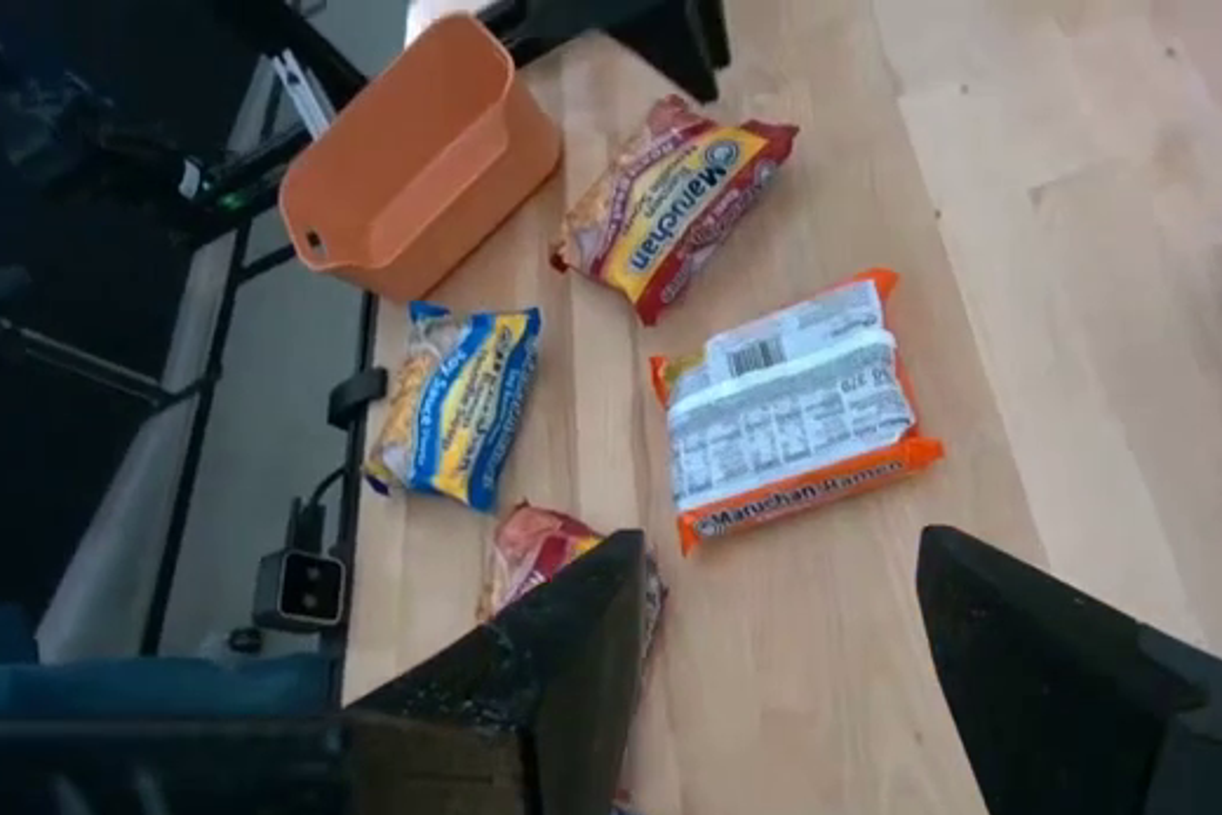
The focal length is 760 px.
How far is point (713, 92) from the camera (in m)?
0.38
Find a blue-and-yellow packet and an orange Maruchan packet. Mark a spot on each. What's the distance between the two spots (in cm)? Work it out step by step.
Blue-and-yellow packet: at (438, 454), depth ~ 46.9 cm
Orange Maruchan packet: at (788, 398), depth ~ 37.4 cm
Difference in the image plane ~ 20.8 cm
Depth difference = 46.9 - 37.4 = 9.5 cm
Straight-line distance = sqrt(difference in the image plane**2 + depth difference**2) = sqrt(20.8**2 + 9.5**2) = 22.9 cm
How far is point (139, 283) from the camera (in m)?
2.40
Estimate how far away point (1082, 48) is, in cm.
40.8
